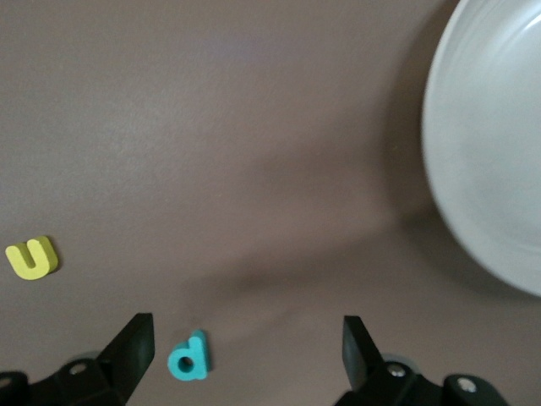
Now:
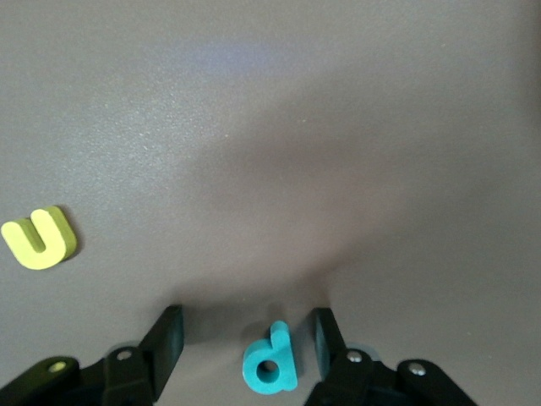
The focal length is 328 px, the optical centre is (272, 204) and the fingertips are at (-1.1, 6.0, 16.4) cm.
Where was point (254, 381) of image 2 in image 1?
[175, 371]
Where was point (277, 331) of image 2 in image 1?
[193, 337]
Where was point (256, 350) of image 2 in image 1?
[178, 349]
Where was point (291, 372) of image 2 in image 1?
[202, 366]
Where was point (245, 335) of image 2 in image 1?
[173, 338]
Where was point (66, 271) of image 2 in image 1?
[49, 281]
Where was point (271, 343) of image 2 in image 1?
[189, 344]
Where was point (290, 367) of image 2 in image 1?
[202, 362]
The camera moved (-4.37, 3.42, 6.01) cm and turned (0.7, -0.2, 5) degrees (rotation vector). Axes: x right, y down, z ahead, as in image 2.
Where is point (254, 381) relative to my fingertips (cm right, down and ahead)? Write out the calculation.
Match in image 1: (175, 371)
Lens distortion: small
With the camera's turn undone = (175, 371) rotated by (-0.7, 0.2, -5) degrees = (191, 384)
Disparity in x = 191 - 254 = -63 px
Pixels from centre = 191 - 272 = -81 px
Depth = (focal length * move right - pixels from centre * move ahead) / disparity = (328 * (-4.37) - (-81) * 6.01) / (-63) = (-1433.36 - (-486.81)) / (-63) = -946.55 / (-63) = 15.0 cm
Right of the camera = (x - centre x) * depth / focal length = (254 - 272) * 15.0 / 328 = -0.8 cm
Down from the camera = (y - centre y) * depth / focal length = (381 - 204) * 15.0 / 328 = 8.1 cm
From the fingertips = (right, down, depth) - fingertips = (-0.8, 8.1, 15.0) - (-1.1, 6.0, 16.4) = (0.3, 2.1, -1.4) cm
Between the fingers? no
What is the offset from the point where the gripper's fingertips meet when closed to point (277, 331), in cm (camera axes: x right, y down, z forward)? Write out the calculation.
Match in image 1: (193, 337)
Lens distortion: small
With the camera's turn undone = (193, 337) rotated by (-0.7, 0.2, -5) degrees = (206, 348)
Disparity in x = 206 - 277 = -71 px
Pixels from centre = 206 - 272 = -66 px
Depth = (focal length * move right - pixels from centre * move ahead) / disparity = (328 * (-4.37) - (-66) * 6.01) / (-71) = (-1433.36 - (-396.66)) / (-71) = -1036.7 / (-71) = 14.6 cm
Right of the camera = (x - centre x) * depth / focal length = (277 - 272) * 14.6 / 328 = 0.2 cm
Down from the camera = (y - centre y) * depth / focal length = (331 - 204) * 14.6 / 328 = 5.7 cm
From the fingertips = (right, down, depth) - fingertips = (0.2, 5.7, 14.6) - (-1.1, 6.0, 16.4) = (1.3, -0.3, -1.8) cm
Between the fingers? yes
